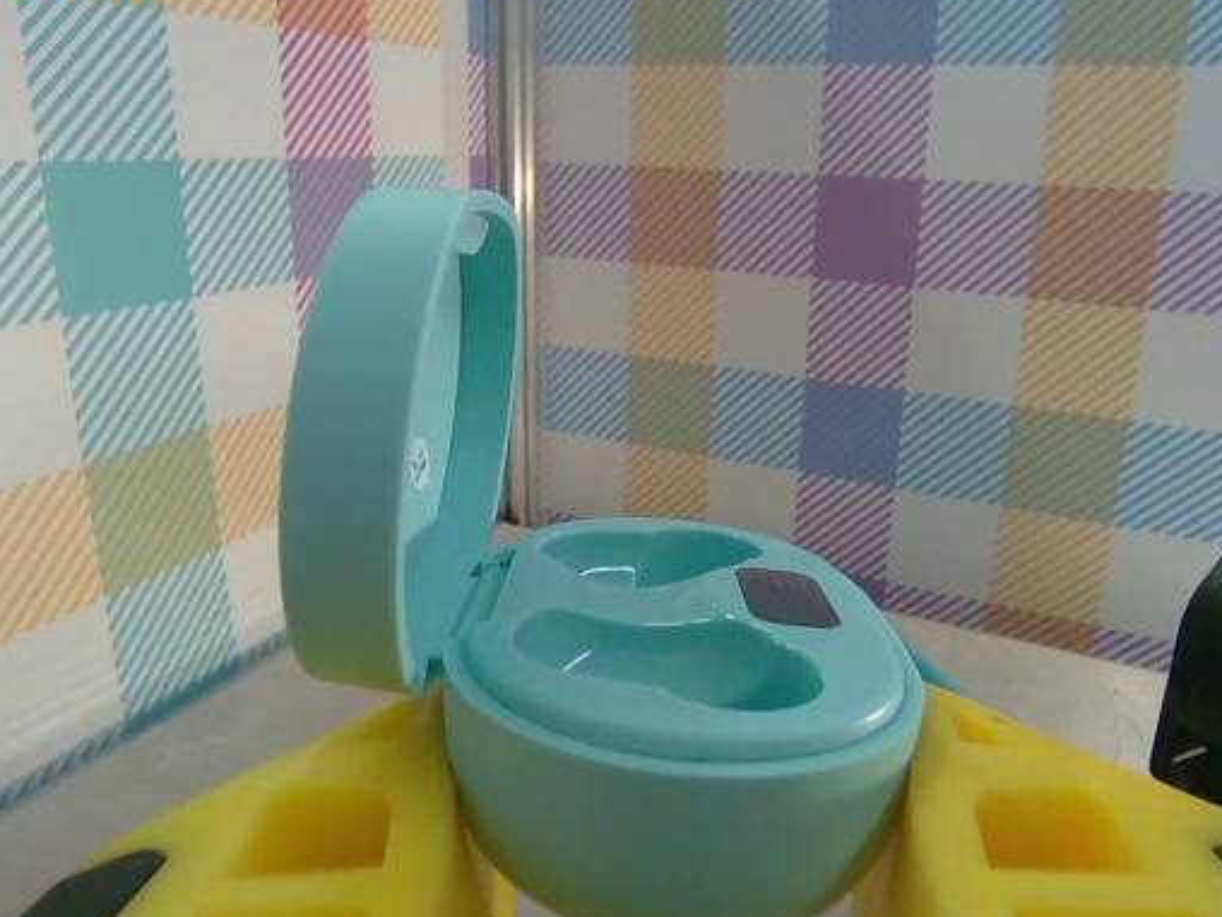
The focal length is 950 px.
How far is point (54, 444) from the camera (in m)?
0.542
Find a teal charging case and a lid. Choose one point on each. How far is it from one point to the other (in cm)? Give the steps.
Teal charging case: at (720, 667), depth ~ 8.3 cm
Lid: at (410, 342), depth ~ 7.6 cm
Difference in the image plane ~ 3.8 cm
Depth difference = 8.3 - 7.6 = 0.7 cm
Total distance = sqrt(difference in the image plane**2 + depth difference**2) = sqrt(3.8**2 + 0.7**2) = 3.9 cm
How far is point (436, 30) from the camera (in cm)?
79.6
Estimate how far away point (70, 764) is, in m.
0.571
